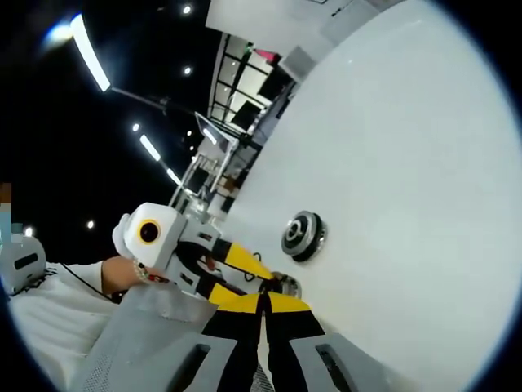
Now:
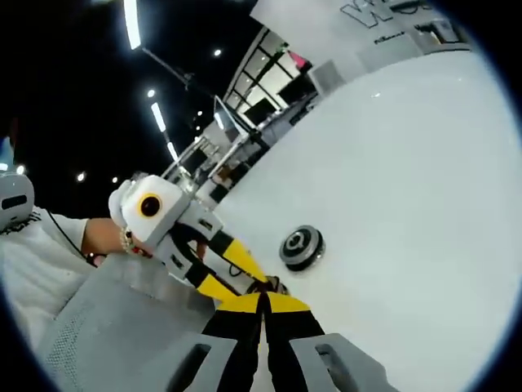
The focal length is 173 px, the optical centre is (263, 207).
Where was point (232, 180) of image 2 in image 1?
[238, 189]
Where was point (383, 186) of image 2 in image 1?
[372, 148]
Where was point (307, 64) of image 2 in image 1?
[276, 57]
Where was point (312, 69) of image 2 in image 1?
[282, 59]
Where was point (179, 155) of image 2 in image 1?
[182, 178]
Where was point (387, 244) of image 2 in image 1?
[390, 208]
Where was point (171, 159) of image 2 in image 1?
[175, 184]
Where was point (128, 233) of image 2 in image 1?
[140, 264]
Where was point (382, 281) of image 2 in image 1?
[392, 251]
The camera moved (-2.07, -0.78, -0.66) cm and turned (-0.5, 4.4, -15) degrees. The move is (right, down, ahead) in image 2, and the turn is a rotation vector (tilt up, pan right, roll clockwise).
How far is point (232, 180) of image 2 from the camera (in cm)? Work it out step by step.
In image 1: (238, 189)
Lens distortion: small
Corrected for the turn = (238, 189) rotated by (0.5, -4.4, 15) degrees = (230, 180)
Parallax in x = 230 - 232 = -2 px, too small to triangulate
Depth ≈ 400.2 cm
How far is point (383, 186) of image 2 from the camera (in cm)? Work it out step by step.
In image 1: (372, 148)
Lens distortion: too large to triangulate
Depth ≈ 14.2 cm
